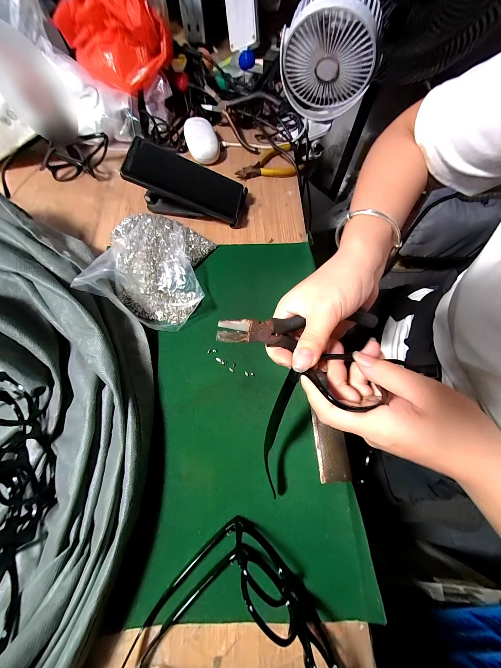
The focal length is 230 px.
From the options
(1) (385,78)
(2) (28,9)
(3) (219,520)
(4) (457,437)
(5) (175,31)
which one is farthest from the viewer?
(1) (385,78)

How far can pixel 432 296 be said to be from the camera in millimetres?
346

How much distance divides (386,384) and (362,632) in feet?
0.768

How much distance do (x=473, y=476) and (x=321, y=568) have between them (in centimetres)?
17.4

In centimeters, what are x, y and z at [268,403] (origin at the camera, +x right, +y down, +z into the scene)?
(2.1, 8.3, 26.9)

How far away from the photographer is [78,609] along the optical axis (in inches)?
7.07

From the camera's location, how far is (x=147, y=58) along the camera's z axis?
39.2 cm

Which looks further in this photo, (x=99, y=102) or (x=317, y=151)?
(x=317, y=151)

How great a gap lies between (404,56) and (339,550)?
106.6cm

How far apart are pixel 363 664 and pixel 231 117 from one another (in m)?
0.745

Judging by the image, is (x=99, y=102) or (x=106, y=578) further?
(x=99, y=102)

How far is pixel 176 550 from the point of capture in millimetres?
223

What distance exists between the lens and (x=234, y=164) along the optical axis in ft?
1.395

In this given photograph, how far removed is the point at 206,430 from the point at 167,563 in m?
0.122

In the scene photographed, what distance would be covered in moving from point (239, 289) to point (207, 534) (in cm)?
28.3

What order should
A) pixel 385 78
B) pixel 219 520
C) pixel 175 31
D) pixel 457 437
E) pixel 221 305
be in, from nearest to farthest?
pixel 457 437 → pixel 219 520 → pixel 221 305 → pixel 175 31 → pixel 385 78

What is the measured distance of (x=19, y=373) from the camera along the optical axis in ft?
0.753

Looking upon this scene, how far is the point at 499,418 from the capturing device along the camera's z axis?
17.1 centimetres

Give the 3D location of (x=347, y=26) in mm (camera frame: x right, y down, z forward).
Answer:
(139, -441, 326)

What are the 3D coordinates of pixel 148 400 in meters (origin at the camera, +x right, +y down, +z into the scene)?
(-0.116, 0.075, 0.258)

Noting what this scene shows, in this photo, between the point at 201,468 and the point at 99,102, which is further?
the point at 99,102

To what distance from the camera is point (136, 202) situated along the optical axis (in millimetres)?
381

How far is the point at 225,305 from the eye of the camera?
316 millimetres
